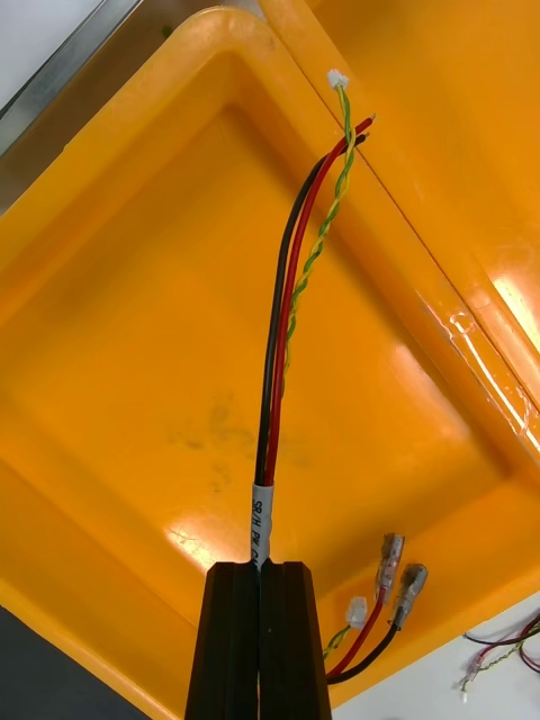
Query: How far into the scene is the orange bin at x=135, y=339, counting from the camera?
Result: 27.4 centimetres.
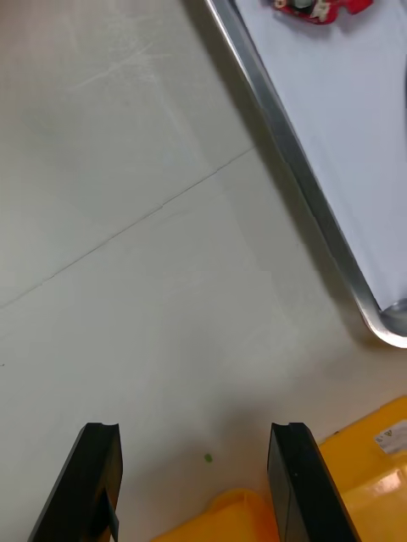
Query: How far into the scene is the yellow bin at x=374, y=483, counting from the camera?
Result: 21.0 centimetres.
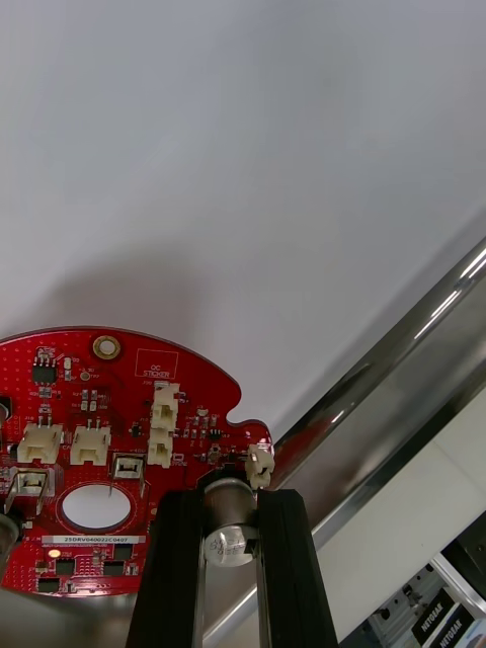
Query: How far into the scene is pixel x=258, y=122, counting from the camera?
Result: 11.7 centimetres.
